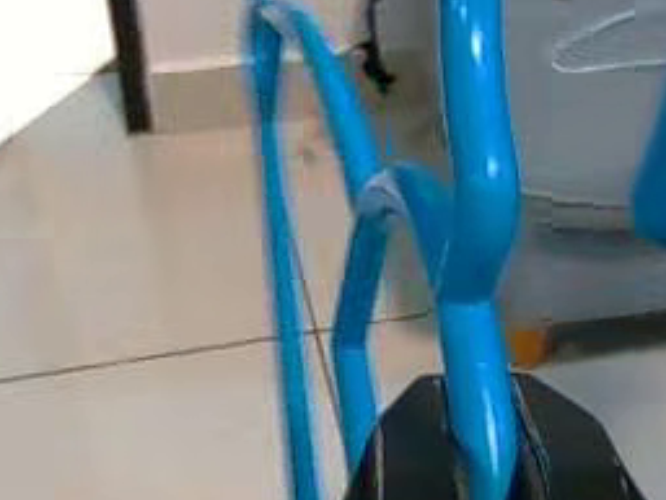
**Question:** Check: pixel (571, 273) nearer than 13 in to camera?
**Answer:** No.

**Question:** Check: pixel (498, 462) nearer than 1 in to camera?
**Answer:** No.

**Question:** Check: pixel (459, 250) nearer than 7 in to camera?
**Answer:** Yes.

**Question:** Check: pixel (110, 73) nearer than 40 in to camera?
**Answer:** No.

**Question:** Check: pixel (542, 496) nearer than 7 in to camera?
**Answer:** Yes.

